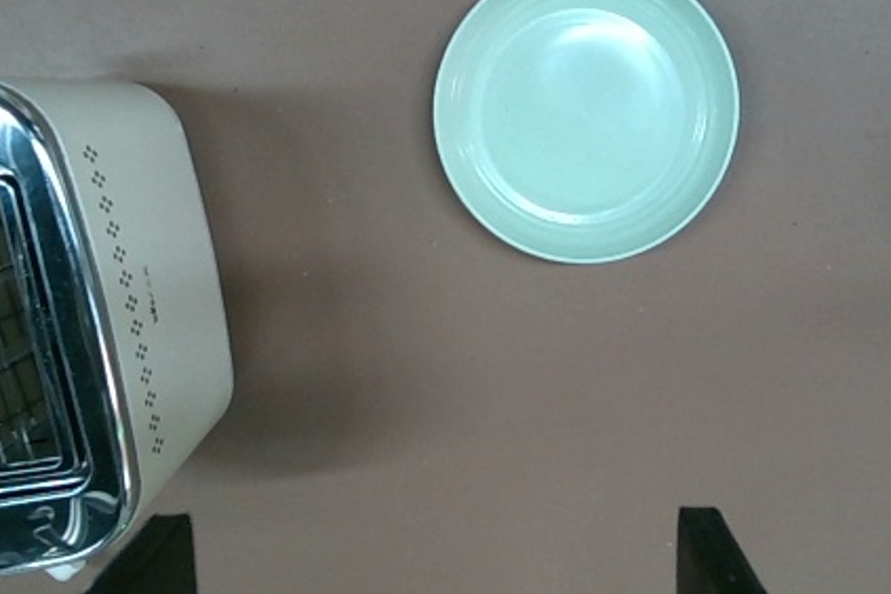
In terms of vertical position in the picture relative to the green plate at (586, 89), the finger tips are further down.
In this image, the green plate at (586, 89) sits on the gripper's right.
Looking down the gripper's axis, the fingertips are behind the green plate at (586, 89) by 0.393 metres.
